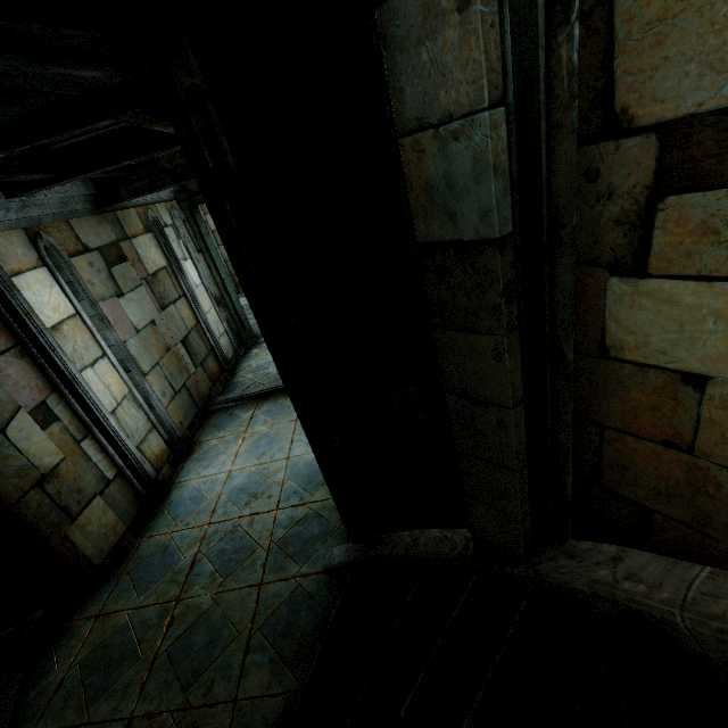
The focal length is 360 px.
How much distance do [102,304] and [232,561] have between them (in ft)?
13.2

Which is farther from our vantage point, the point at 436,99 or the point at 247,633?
the point at 247,633

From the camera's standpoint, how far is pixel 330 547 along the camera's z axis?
3.95 meters

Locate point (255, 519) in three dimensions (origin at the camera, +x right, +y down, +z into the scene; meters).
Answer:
(-1.37, 1.95, 4.57)

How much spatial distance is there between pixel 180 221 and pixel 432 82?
8435mm

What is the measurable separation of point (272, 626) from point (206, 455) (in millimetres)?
3313

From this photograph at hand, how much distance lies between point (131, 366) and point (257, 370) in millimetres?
3153

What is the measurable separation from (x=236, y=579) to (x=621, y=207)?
451cm

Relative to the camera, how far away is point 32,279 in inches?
168

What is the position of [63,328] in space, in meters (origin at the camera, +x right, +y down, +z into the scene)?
(-3.73, -0.44, 4.52)

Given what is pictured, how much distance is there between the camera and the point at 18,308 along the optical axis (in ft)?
13.2

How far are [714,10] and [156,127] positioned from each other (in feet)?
12.3

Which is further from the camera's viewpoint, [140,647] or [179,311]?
[179,311]

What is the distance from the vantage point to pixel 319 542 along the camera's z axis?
13.3 feet

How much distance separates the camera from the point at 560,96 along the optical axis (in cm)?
104

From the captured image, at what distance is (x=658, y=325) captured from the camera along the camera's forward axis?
1.35 meters

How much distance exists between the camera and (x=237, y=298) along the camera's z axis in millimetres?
9875

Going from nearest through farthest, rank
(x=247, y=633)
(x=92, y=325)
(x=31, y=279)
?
1. (x=247, y=633)
2. (x=31, y=279)
3. (x=92, y=325)

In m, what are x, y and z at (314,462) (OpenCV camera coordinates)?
(-0.71, 1.41, 5.21)

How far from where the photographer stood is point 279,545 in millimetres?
4145

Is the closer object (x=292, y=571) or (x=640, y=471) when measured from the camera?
(x=640, y=471)

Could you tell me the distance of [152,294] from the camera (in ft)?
21.2

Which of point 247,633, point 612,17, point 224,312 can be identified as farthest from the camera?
point 224,312
